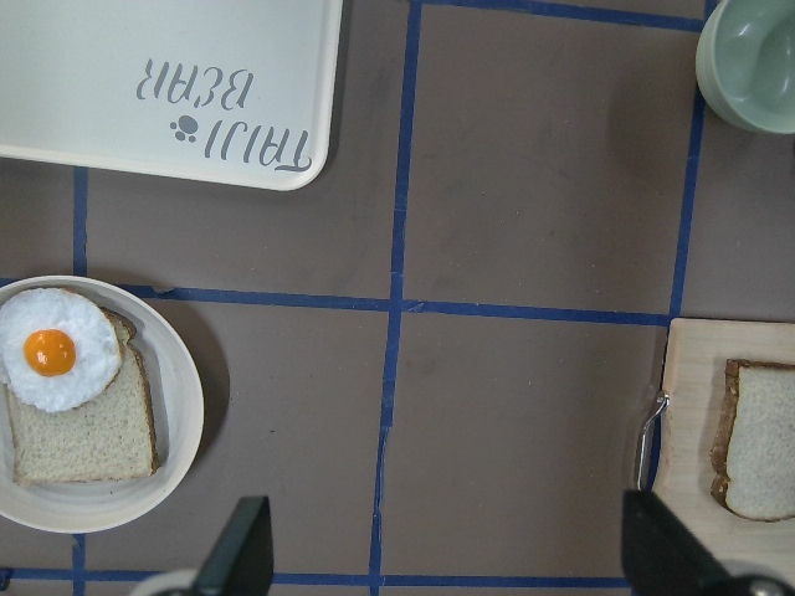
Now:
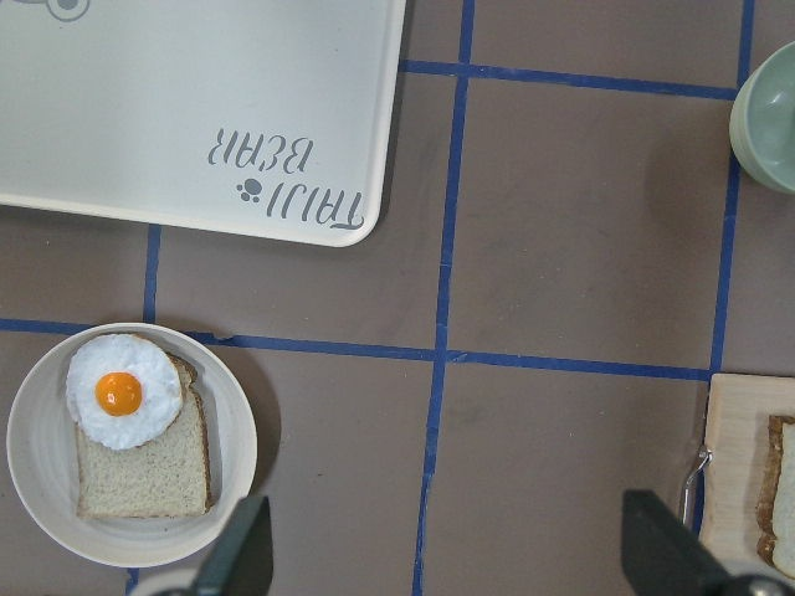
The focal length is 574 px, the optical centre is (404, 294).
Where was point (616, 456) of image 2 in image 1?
[575, 403]
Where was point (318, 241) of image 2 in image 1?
[262, 185]
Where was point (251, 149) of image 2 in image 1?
[185, 82]
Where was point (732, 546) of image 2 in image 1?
[686, 488]
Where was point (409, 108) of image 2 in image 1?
[358, 38]
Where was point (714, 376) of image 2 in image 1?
[674, 321]
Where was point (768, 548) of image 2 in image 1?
[721, 489]
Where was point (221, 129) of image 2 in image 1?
[150, 60]
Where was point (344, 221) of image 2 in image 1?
[290, 163]
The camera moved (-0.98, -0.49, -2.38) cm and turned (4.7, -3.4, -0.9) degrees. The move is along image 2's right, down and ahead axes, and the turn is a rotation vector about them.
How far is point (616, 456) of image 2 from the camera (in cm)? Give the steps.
Same point in image 1: (575, 403)
Lens distortion: small
Corrected for the turn = (575, 403) rotated by (-4.7, 3.4, 0.9) degrees = (614, 458)
Parallax in x = 614 - 616 = -2 px, too small to triangulate
Depth by eye ≈ 49.4 cm
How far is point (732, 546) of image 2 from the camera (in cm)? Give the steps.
Same point in image 1: (686, 488)
Lens distortion: small
Corrected for the turn = (686, 488) rotated by (-4.7, 3.4, 0.9) degrees = (736, 554)
Parallax in y = 554 - 546 = 8 px, too small to triangulate
Depth by eye ≈ 48.9 cm
